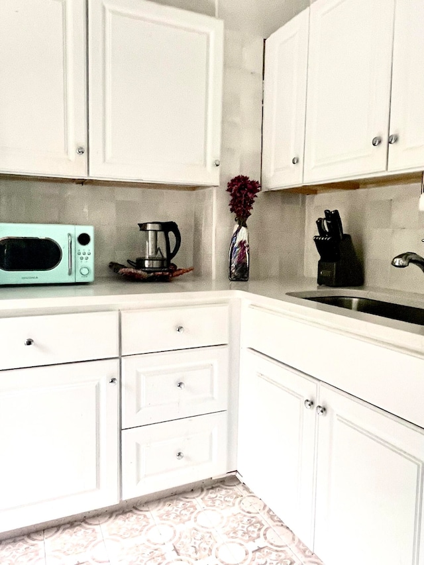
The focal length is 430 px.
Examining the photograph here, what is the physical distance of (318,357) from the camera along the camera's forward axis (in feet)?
4.20

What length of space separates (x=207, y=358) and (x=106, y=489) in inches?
23.0

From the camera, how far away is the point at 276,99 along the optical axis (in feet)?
6.32

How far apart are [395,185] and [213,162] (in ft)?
2.47

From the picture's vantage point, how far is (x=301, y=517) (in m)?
1.37

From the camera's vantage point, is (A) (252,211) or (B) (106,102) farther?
(A) (252,211)

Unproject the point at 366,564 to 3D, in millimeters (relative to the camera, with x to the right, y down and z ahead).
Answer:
(407, 741, 1134)

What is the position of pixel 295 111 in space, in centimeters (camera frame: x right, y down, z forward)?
(35, -71, 180)

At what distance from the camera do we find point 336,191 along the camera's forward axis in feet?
6.69

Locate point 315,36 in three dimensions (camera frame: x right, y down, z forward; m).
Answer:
(0.40, -0.95, 1.67)

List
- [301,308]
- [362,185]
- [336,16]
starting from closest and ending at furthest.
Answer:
[301,308] → [336,16] → [362,185]

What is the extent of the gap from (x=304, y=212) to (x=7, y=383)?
1582 mm

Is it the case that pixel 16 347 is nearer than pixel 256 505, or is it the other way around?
pixel 16 347

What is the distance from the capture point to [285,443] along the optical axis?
144 centimetres

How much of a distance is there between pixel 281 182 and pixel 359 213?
374 mm

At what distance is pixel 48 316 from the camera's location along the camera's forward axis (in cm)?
137

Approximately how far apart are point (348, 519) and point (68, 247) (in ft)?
4.21

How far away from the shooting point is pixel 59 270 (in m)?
1.62

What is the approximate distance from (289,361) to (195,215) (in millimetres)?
1014

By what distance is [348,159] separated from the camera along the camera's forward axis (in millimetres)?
1538

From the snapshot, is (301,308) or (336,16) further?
(336,16)

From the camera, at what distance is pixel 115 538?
1505mm

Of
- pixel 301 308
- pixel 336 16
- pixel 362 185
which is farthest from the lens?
pixel 362 185
